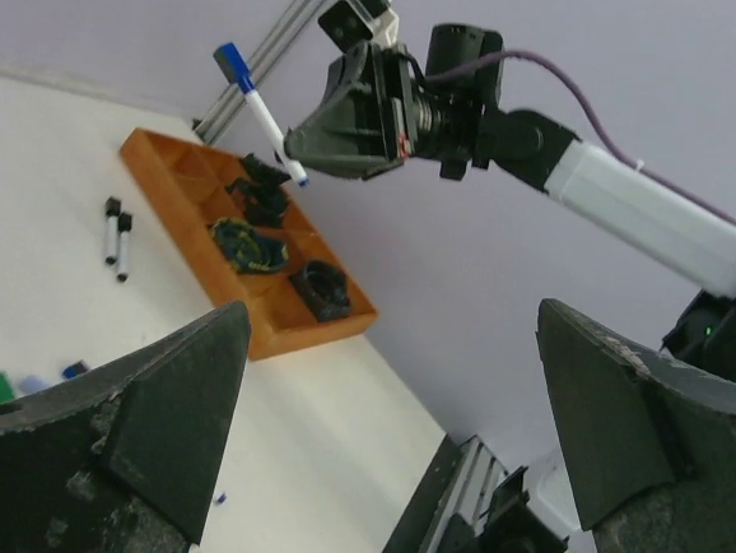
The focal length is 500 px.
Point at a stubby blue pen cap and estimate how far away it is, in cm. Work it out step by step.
Location: (228, 56)
Opposite edges: (221, 46), (248, 90)
Size in the image = √((248 - 221)² + (90 - 46)²) = 52 px
True size ≈ 3.1 cm
Distance from the camera = focal length × true size / size in the image = 500 × 3.1 / 52 = 29.8 cm
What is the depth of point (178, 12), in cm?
71.2
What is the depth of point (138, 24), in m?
0.682
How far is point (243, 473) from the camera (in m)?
0.446
